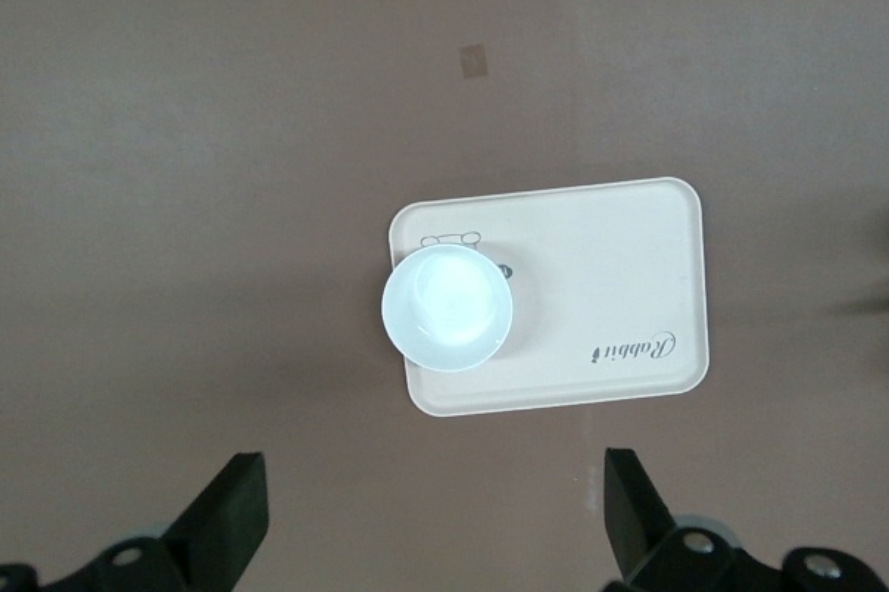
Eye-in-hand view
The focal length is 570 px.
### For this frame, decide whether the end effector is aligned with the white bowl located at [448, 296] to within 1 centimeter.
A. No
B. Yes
A.

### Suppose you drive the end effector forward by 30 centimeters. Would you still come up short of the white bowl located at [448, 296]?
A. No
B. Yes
B.

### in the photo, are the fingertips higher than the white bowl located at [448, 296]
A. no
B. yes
A.

